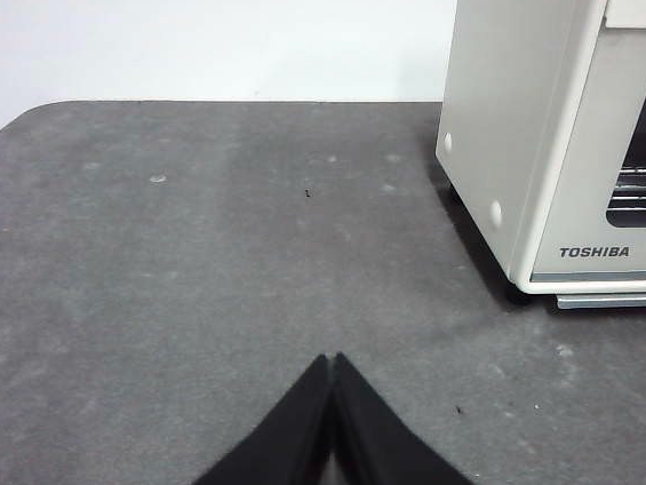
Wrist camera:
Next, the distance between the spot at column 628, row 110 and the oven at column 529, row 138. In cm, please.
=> 4.8 cm
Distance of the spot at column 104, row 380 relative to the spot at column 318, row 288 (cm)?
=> 14.1 cm
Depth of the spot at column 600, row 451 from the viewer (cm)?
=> 24.6 cm
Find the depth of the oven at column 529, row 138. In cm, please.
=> 28.6 cm
